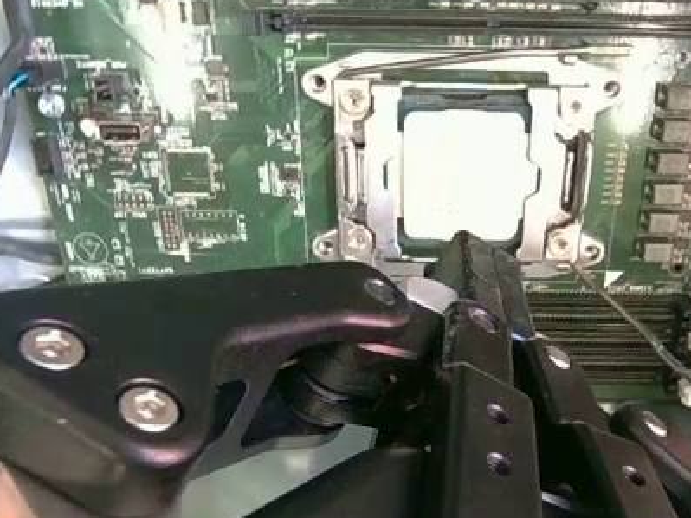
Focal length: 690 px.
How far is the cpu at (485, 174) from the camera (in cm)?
22.8
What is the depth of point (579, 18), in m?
0.211
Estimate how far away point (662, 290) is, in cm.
25.4
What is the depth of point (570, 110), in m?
0.219
